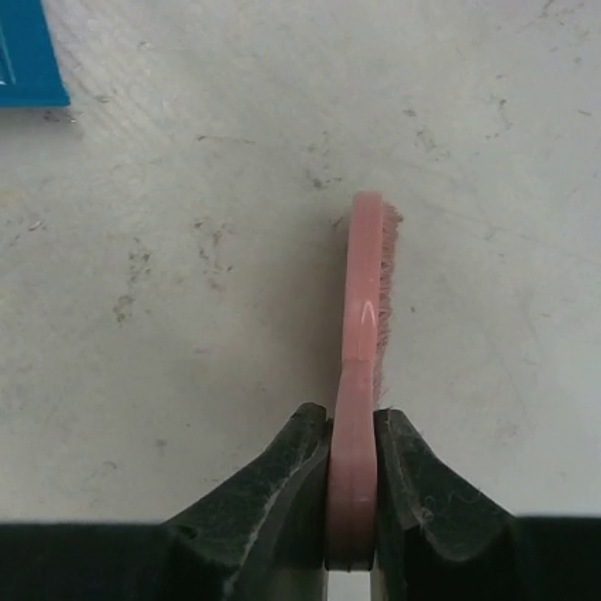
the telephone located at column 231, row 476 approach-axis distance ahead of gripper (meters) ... no telephone in view
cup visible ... no
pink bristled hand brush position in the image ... column 367, row 284
